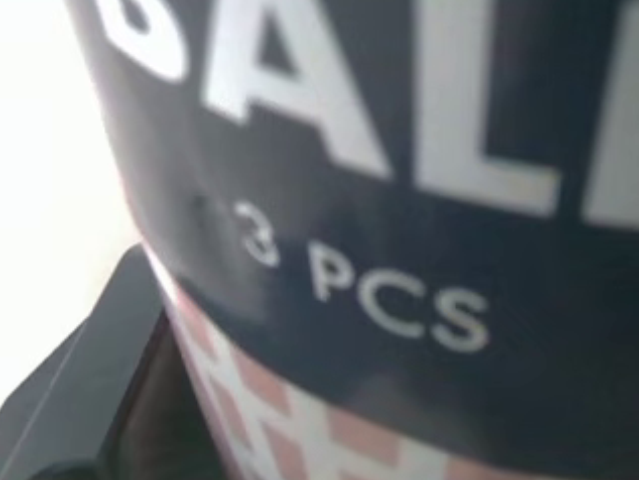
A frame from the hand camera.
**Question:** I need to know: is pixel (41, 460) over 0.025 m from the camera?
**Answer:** Yes.

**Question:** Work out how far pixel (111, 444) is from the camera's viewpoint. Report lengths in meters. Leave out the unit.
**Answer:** 0.059

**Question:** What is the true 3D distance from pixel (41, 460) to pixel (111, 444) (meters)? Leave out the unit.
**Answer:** 0.005

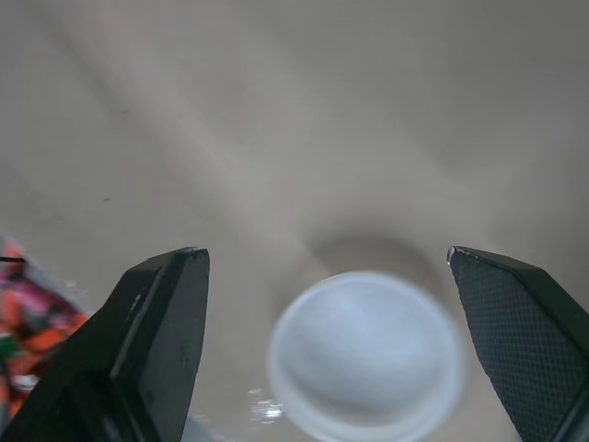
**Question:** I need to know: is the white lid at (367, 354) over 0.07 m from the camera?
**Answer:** Yes.

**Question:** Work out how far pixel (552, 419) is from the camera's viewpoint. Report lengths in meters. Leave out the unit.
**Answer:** 0.063

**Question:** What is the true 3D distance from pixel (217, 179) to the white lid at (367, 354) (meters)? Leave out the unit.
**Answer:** 0.089

